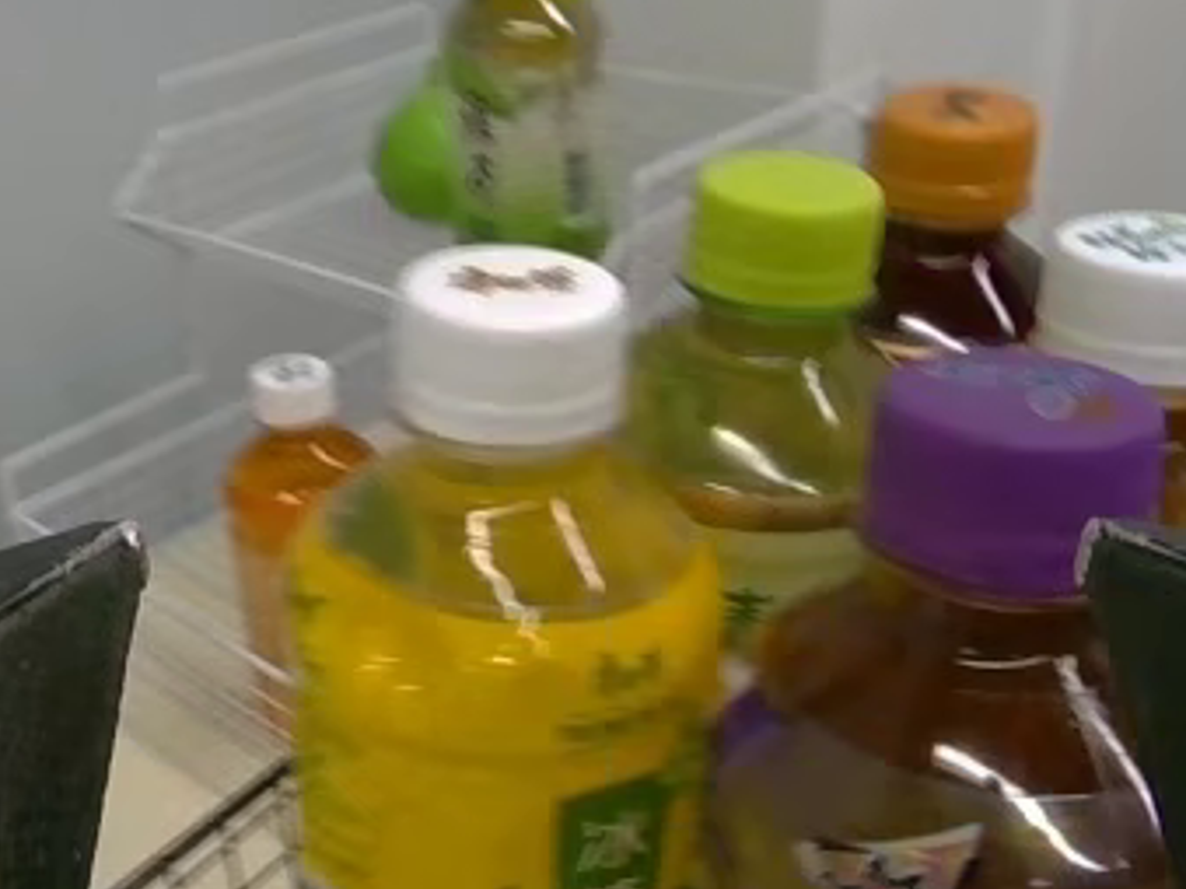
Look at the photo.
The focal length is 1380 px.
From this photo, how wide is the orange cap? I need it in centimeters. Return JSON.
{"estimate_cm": 3.0}

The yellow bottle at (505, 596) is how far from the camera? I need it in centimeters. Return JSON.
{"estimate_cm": 17.2}

